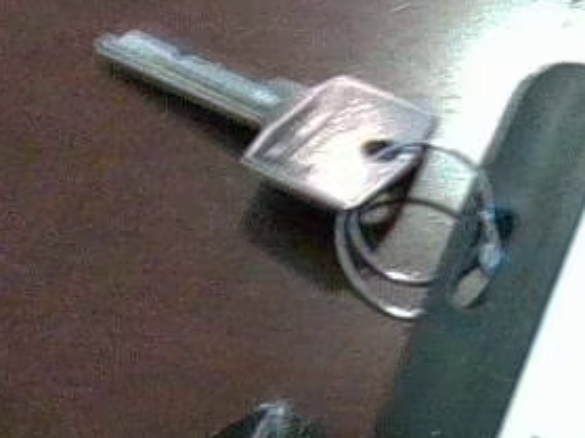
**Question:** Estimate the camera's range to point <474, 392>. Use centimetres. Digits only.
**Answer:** 10.9

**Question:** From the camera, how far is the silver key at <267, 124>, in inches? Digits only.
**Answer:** 5.0

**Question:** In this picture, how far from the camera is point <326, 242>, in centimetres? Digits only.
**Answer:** 12.5

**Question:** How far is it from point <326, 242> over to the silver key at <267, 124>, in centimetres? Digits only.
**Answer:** 1.9

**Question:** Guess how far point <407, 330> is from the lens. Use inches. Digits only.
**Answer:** 4.6

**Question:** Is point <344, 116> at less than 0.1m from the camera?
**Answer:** nope

